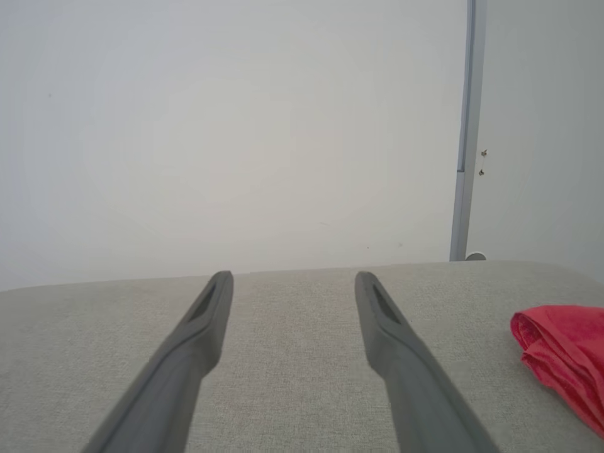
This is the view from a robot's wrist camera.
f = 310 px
Which sits further from the lens, the spot at (x=221, y=54) or the spot at (x=419, y=318)?
A) the spot at (x=419, y=318)
B) the spot at (x=221, y=54)
Answer: B
Is the spot at (x=426, y=203) or is the spot at (x=275, y=46) the farther one from the camera?
A) the spot at (x=426, y=203)
B) the spot at (x=275, y=46)
Answer: A
I want to know how far the spot at (x=353, y=355) is from the camera.
A) 29.5 centimetres
B) 13.7 centimetres
Answer: A
